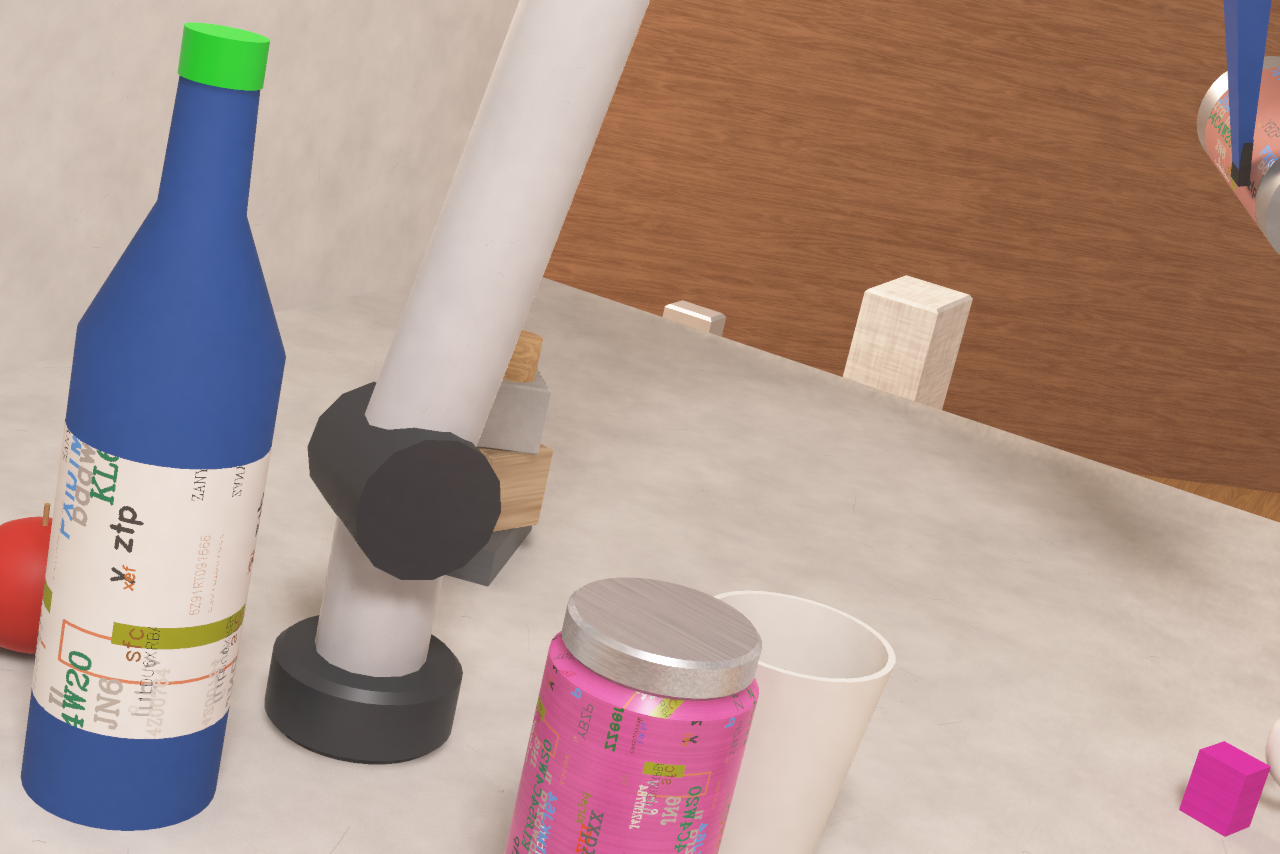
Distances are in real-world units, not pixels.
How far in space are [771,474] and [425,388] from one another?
1.847 feet

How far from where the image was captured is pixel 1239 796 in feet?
2.934

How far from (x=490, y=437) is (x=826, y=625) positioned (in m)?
0.274

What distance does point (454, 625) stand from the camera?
0.942m

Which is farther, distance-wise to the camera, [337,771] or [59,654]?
[337,771]

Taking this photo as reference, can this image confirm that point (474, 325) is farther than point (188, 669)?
Yes

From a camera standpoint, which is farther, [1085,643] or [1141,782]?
[1085,643]

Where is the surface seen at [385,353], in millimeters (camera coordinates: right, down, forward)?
(-189, -55, 1365)

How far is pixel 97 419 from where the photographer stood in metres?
0.658

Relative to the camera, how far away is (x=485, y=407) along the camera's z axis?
77.3 cm

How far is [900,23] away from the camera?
391.9 cm

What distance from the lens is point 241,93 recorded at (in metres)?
0.645

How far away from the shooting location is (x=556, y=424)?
4.237ft

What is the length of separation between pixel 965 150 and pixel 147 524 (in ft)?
11.695

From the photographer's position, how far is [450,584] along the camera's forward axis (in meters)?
0.990

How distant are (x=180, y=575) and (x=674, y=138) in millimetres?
3294

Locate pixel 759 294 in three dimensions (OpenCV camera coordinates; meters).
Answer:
(0.264, -0.292, 4.060)

